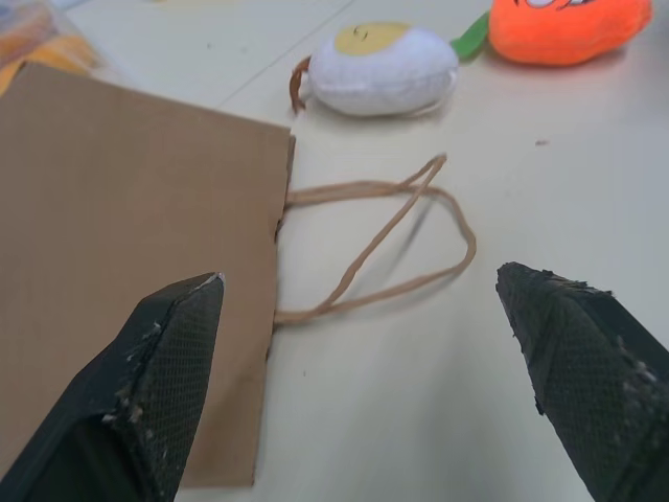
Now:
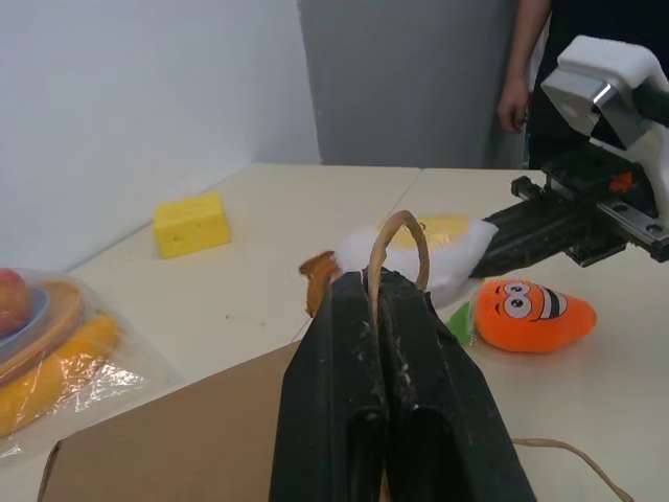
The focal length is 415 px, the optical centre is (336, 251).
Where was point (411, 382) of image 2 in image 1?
on the gripper
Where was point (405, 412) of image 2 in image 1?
on the gripper
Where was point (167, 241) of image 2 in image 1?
out of view
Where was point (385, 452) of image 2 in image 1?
on the gripper
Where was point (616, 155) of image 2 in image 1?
out of view
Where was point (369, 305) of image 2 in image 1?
on the gripper
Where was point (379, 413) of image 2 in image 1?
on the gripper
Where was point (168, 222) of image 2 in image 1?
out of view
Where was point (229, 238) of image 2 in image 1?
out of view
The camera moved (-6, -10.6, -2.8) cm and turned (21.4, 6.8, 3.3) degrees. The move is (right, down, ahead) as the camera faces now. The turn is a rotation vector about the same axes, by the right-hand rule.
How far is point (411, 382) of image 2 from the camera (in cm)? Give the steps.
Match in image 1: it moves with the camera, so can't triangulate
Depth ≈ 6.0 cm
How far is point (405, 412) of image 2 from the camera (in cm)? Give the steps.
Match in image 1: it moves with the camera, so can't triangulate
Depth ≈ 5.8 cm
